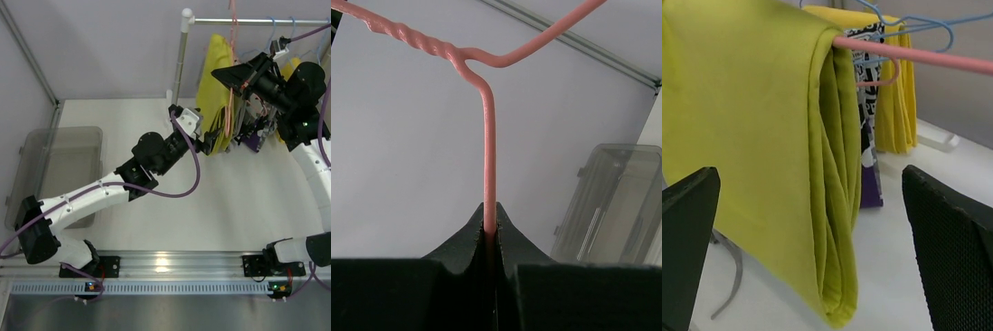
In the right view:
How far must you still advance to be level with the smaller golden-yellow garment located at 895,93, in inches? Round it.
About 12 in.
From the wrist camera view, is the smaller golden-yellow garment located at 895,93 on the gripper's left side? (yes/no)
No.
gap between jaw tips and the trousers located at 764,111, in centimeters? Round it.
About 7 cm.
